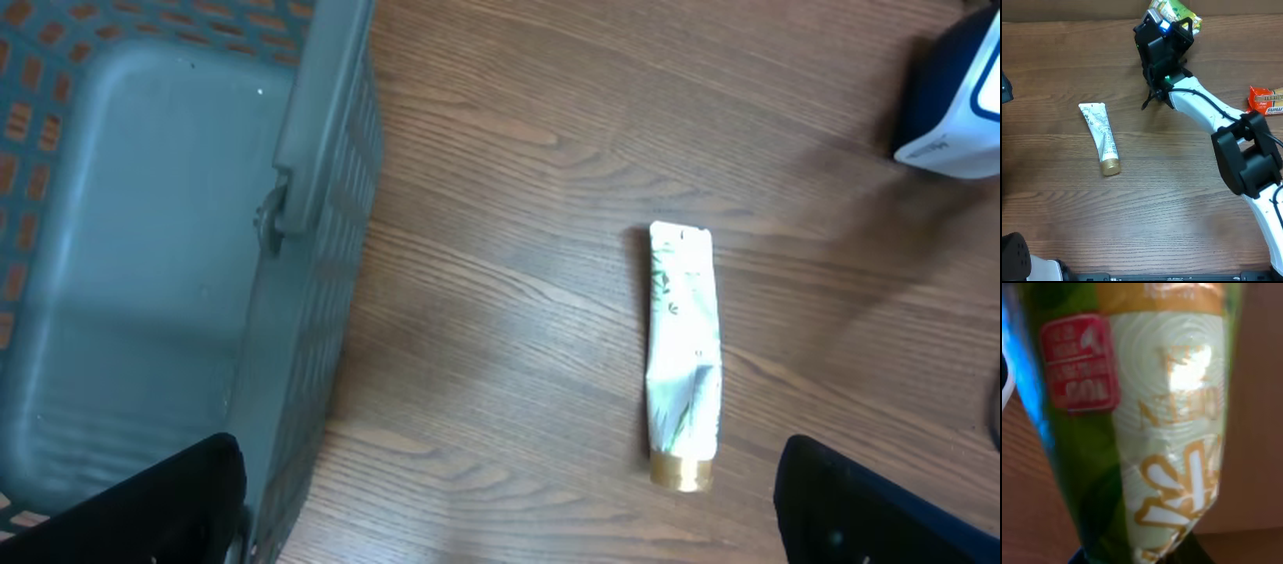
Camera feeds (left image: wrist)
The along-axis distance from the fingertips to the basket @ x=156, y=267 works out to 294 mm.
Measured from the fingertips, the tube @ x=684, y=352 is 340 mm away.
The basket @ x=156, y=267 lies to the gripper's left.
